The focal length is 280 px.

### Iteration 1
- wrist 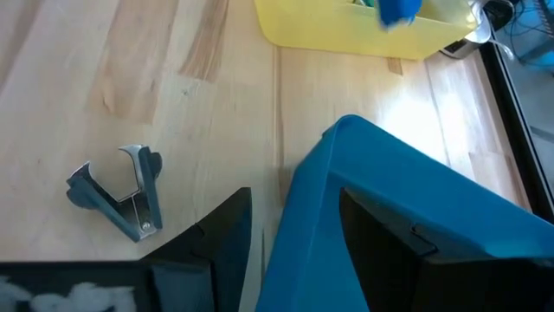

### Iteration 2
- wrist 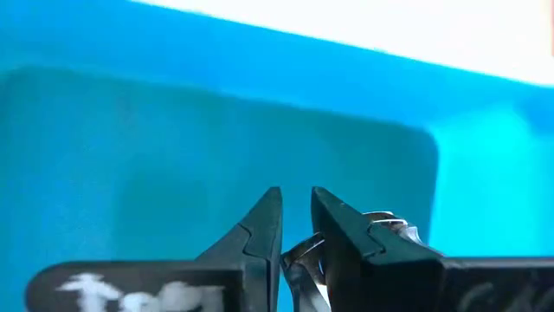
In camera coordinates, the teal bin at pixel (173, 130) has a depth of 143 mm.
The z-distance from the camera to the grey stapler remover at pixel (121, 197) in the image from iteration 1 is 177 mm.
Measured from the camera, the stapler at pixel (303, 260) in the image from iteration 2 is 93 mm away.
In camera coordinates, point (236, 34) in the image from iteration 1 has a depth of 260 mm.
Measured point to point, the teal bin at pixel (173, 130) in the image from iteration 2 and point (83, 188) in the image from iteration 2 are 52 mm apart.
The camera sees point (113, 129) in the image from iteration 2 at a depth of 139 mm.
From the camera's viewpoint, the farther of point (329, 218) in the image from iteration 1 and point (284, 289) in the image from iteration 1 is point (329, 218) in the image from iteration 1.
